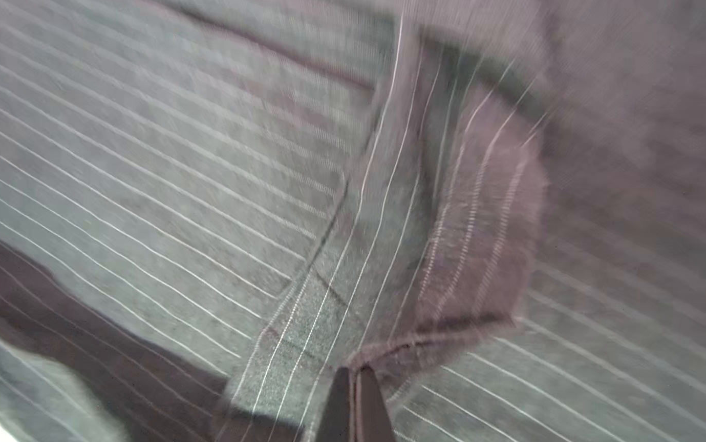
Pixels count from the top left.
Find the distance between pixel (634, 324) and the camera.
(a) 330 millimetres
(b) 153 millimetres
b
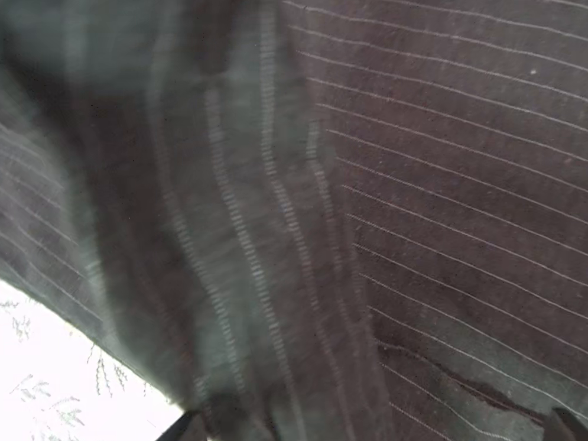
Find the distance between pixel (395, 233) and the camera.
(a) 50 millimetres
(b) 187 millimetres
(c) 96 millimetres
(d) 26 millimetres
b
